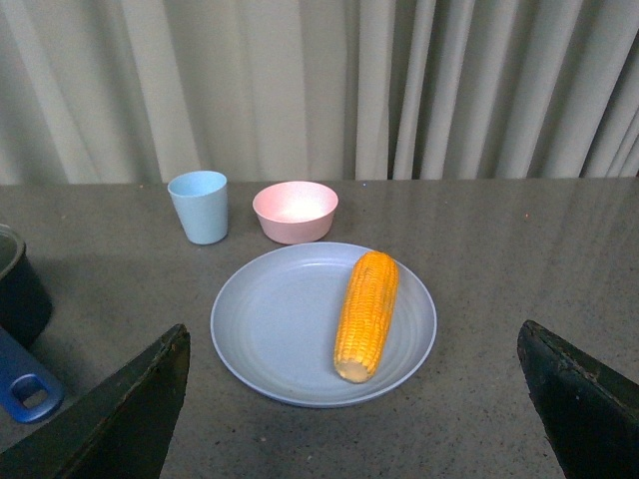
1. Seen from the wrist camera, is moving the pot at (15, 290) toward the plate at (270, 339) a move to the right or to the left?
right
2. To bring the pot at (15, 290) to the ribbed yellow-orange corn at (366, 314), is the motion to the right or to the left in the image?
right
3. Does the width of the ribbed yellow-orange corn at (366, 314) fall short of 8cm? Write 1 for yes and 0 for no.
1
